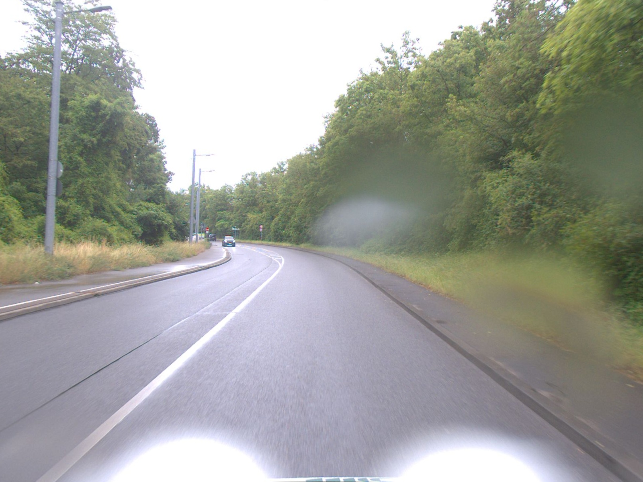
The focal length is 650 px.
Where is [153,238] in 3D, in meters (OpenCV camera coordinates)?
(-11.37, -0.15, 43.98)

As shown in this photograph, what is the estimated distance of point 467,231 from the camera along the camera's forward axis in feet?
103

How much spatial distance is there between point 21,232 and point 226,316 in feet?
73.6

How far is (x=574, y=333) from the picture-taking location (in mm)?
8845

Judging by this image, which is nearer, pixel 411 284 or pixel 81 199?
pixel 411 284

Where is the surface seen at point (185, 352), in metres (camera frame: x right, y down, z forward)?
(-1.82, 1.42, 8.67)

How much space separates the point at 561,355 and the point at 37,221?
32.8 m

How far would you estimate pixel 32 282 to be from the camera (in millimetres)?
18581

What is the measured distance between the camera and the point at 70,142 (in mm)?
38593

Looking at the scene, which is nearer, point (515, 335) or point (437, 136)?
point (515, 335)

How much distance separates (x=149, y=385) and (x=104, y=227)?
105 ft

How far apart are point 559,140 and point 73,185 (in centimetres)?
2892

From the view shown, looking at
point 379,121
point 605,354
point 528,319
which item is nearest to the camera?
point 605,354

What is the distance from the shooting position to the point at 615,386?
20.9 feet

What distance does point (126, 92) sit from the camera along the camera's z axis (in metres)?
46.7

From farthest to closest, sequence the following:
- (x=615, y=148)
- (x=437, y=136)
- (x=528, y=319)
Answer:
(x=437, y=136) → (x=615, y=148) → (x=528, y=319)

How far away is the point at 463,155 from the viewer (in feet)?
95.8

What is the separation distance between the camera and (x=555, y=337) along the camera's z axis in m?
9.39

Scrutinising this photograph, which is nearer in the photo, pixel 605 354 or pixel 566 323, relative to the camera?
pixel 605 354

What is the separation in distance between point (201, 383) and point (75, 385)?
129 cm

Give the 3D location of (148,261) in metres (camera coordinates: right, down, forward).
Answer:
(-8.77, 1.00, 32.89)

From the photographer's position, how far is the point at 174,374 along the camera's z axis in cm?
740

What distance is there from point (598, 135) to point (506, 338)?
10.4 meters
